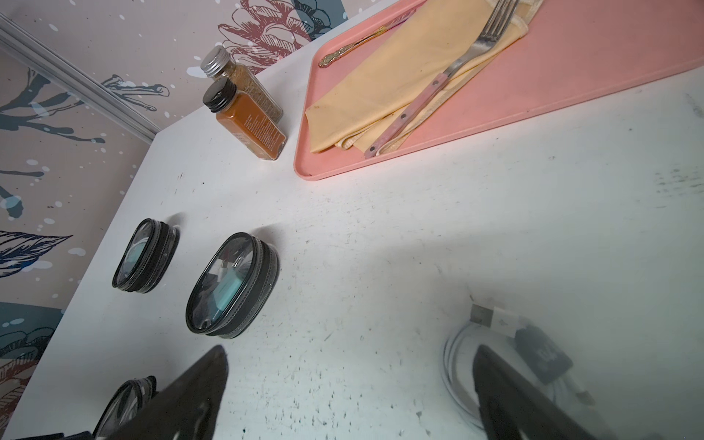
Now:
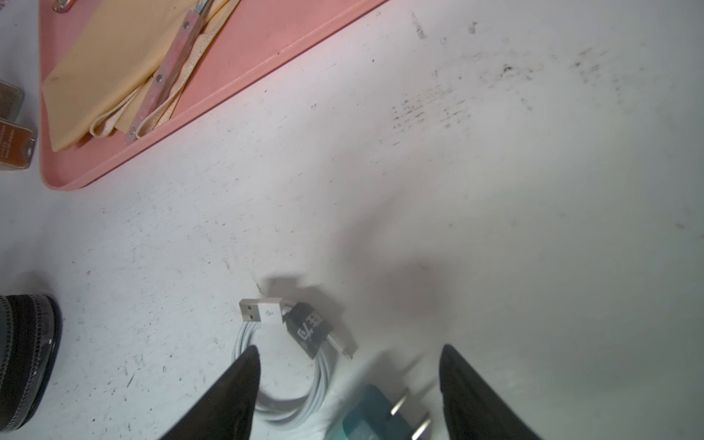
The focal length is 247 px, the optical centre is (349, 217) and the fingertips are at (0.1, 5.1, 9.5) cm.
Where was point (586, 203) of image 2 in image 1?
out of view
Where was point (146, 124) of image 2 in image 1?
[385, 147]
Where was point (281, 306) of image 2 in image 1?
[519, 321]
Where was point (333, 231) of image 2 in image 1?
[568, 270]
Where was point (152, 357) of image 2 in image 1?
[352, 324]
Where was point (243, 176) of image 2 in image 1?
[465, 201]
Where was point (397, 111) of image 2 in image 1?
[663, 177]
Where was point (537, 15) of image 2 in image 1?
out of view
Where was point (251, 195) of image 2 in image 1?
[473, 218]
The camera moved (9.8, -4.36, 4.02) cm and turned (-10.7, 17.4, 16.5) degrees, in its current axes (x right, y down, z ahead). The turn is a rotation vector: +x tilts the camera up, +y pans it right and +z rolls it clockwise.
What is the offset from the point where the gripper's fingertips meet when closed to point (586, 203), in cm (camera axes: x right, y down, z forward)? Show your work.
Match in image 1: out of view, so can't triangulate
Depth ≈ 12.3 cm
Right of the camera = (x − centre x) × depth ÷ focal length = (586 − 349) × 12.3 ÷ 247 = 11.8 cm
Down from the camera = (y − centre y) × depth ÷ focal length = (203 − 217) × 12.3 ÷ 247 = -0.7 cm
From the fingertips = (right, down, depth) − fingertips = (11.8, -0.7, 12.3) − (0.1, 5.1, 9.5) = (11.7, -5.8, 2.8) cm
Between the fingers? no
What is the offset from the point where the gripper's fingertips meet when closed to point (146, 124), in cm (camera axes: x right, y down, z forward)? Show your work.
Match in image 1: (385, 147)
Lens distortion: small
Without the rotation = (385, 147) rotated by (10.7, -17.4, -16.5) degrees = (279, 96)
Shift in x = 279 − 146 = 133 px
Pixels from centre = 279 − 349 = -70 px
Depth = (focal length × move right − pixels from centre × move ahead) ÷ shift = (247 × 9.8 − (-70) × 4.02) ÷ 133 = (2420.6 − (-281.4)) ÷ 133 = 2702 ÷ 133 = 20.3 cm
Right of the camera ≈ -16.7 cm
Down from the camera ≈ -7.1 cm
From the fingertips = (right, down, depth) − fingertips = (-16.7, -7.1, 20.3) − (0.1, 5.1, 9.5) = (-16.8, -12.2, 10.8) cm
Between the fingers? no
